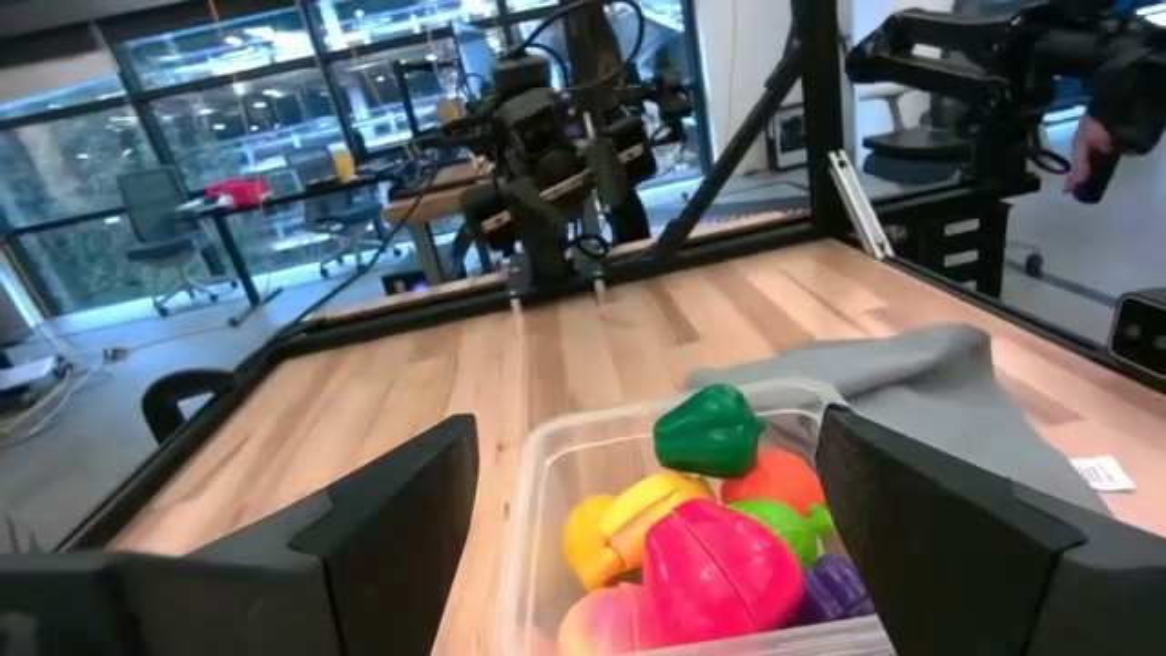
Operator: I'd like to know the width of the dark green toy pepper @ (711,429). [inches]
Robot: roughly 2.1 in
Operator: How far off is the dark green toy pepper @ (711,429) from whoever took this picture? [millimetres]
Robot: The dark green toy pepper @ (711,429) sits about 290 mm away.
